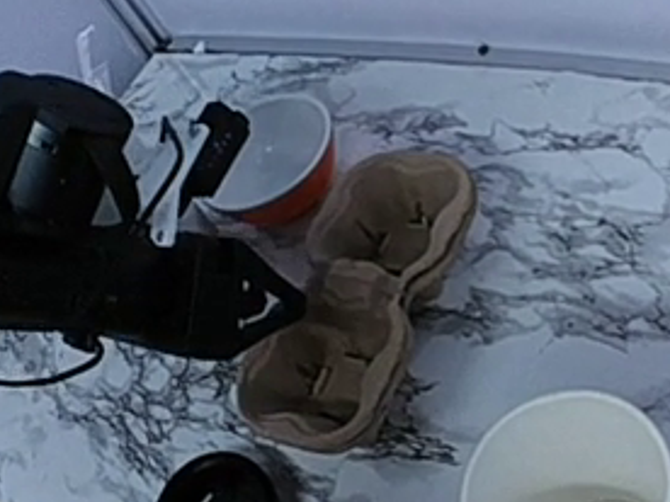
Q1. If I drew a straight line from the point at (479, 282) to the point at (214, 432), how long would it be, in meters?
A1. 0.210 m.

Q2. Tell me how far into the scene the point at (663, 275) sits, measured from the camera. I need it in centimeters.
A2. 49.1 cm.

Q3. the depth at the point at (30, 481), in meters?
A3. 0.626 m.

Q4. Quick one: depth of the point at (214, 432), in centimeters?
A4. 57.3 cm.

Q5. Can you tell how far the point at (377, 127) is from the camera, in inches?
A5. 27.0 in.

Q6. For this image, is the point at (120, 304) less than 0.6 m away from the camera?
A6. Yes.

